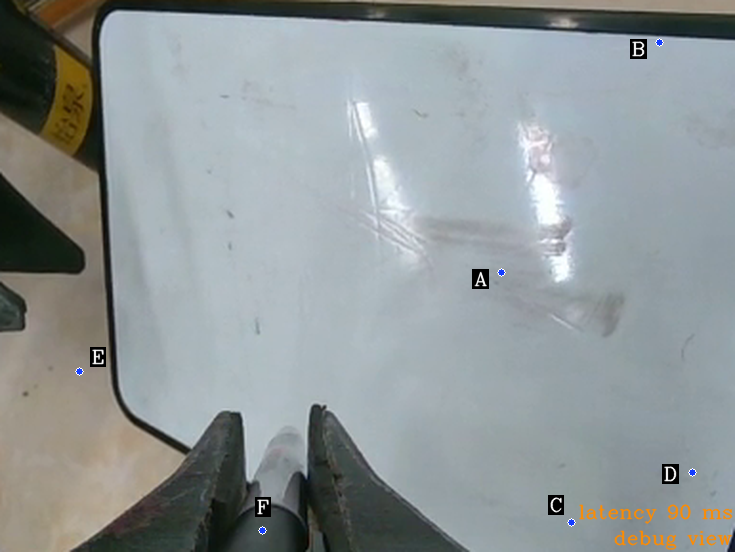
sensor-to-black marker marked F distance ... 0.09 m
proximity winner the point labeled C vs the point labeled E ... the point labeled C
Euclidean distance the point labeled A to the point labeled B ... 0.08 m
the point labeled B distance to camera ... 0.20 m
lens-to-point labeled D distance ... 0.22 m
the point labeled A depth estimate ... 0.24 m
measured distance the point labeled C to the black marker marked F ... 0.18 m
